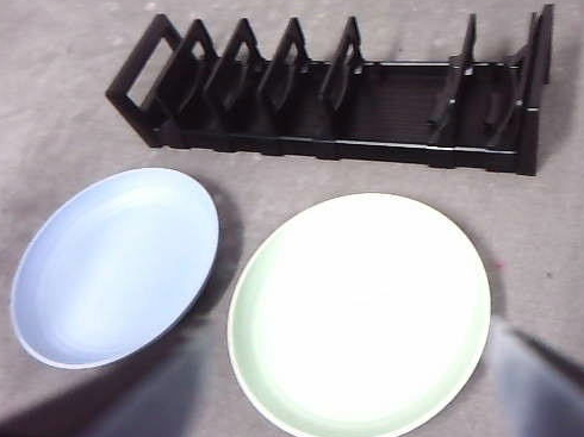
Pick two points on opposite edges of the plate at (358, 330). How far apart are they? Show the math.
Physical size ≈ 20.2 cm
Edge pixels: (229, 319), (488, 319)
Apparent size = 488 - 229 = 259 px
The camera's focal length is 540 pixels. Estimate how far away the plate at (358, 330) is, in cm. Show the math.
Distance = focal length * physical size / apparent size = 540 * 20.2 / 259 = 42.1 cm
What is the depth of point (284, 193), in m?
0.503
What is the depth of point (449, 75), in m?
0.503
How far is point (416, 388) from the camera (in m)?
0.382
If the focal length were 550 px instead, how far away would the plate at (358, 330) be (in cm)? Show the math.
Distance = focal length * physical size / apparent size = 550 * 20.2 / 259 = 42.9 cm
